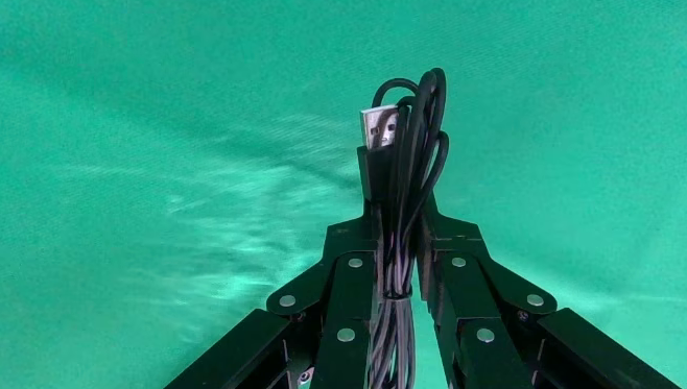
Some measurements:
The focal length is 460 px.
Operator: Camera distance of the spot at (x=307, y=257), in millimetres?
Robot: Somewhere near 222mm.
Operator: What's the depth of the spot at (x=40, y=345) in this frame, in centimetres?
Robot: Close to 21.7cm.
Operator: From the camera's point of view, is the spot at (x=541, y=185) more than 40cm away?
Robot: No
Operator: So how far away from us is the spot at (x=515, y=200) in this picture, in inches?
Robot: It's about 9.0in away.
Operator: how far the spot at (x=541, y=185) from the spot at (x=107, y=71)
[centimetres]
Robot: Around 20.6cm.
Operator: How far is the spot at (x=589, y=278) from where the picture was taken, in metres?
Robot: Estimated at 0.243m.
